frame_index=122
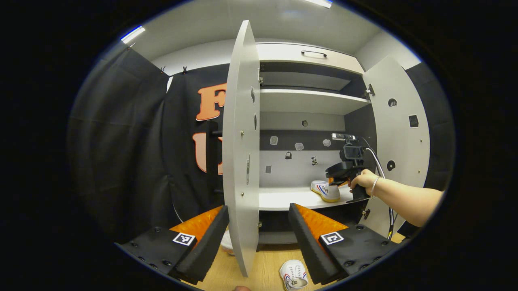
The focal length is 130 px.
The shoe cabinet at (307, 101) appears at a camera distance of 0.471 m.
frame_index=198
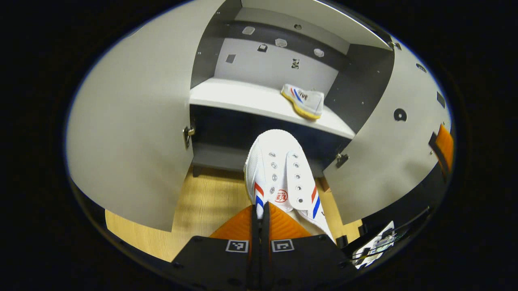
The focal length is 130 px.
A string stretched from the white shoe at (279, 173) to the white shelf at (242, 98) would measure 0.211 m.
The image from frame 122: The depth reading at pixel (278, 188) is 0.557 m.
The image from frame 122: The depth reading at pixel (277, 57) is 0.404 m.
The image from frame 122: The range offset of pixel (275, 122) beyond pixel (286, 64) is 0.197 m.
